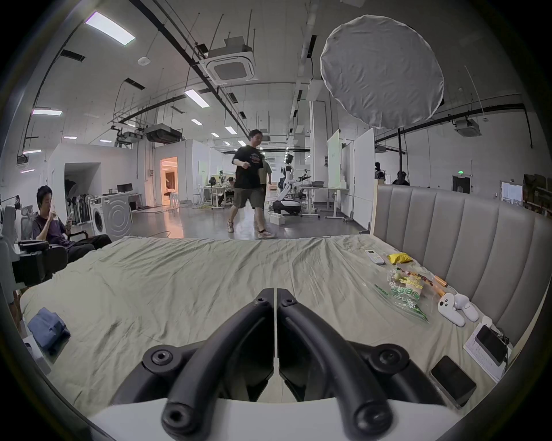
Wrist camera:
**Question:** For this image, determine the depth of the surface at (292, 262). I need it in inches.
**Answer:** Estimated at 27.6 inches.

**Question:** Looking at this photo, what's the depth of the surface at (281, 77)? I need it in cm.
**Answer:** Approximately 404.5 centimetres.

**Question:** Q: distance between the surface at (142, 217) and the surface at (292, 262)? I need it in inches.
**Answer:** About 223.9 inches, straight-line.

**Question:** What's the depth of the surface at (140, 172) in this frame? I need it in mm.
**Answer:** I'd estimate 5155 millimetres.

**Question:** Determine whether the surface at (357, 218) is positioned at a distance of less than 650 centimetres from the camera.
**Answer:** yes

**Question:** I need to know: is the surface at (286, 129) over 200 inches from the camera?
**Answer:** yes

